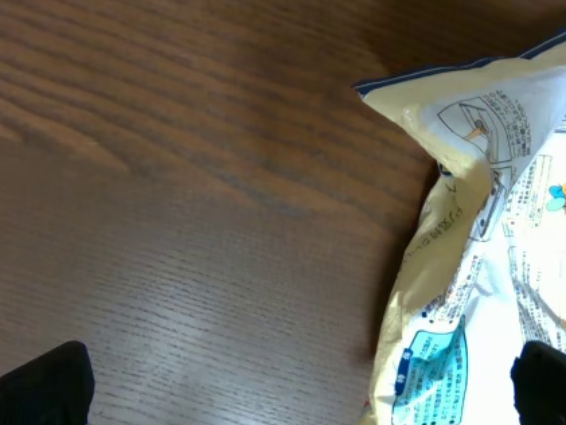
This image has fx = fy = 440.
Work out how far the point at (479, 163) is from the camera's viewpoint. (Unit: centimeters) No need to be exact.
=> approx. 17 centimeters
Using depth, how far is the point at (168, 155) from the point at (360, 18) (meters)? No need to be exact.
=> approx. 0.13 meters
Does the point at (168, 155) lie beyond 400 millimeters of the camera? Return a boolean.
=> false
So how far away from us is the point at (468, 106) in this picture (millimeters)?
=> approx. 168 millimeters
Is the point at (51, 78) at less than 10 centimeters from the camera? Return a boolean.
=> false
